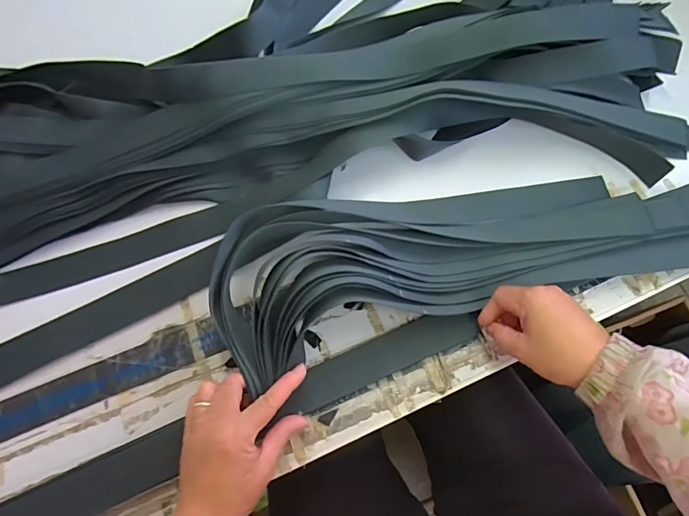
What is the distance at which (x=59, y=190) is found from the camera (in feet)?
1.679

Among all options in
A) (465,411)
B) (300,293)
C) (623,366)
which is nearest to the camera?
(623,366)

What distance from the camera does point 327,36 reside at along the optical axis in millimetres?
557

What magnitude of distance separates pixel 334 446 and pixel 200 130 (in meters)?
0.372

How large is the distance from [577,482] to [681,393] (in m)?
0.197

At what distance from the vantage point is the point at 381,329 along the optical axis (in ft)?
1.487

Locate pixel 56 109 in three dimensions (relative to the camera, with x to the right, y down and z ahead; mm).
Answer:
(-327, -170, 530)

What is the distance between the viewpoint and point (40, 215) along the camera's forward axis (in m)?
0.506

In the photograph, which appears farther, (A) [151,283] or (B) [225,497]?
(A) [151,283]

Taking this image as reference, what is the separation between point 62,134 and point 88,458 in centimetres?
35.1

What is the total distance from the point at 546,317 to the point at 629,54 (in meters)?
0.374

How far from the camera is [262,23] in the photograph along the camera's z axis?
528 millimetres

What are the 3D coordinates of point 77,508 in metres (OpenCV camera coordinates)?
(-0.240, 0.227, 0.418)

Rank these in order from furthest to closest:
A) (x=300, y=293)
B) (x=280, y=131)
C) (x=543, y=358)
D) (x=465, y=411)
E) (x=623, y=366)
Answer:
1. (x=280, y=131)
2. (x=465, y=411)
3. (x=300, y=293)
4. (x=543, y=358)
5. (x=623, y=366)

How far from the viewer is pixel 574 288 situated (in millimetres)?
449

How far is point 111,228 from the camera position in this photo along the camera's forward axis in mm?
521

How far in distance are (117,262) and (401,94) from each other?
37.9 centimetres

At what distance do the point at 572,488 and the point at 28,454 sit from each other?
0.530 m

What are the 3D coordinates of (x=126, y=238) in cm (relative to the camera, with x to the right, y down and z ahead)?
(-24.8, -2.2, 52.5)

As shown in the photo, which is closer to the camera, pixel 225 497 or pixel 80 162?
pixel 225 497

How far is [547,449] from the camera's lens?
0.447m

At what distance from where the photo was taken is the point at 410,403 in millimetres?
426

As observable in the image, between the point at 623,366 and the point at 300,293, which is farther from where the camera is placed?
the point at 300,293
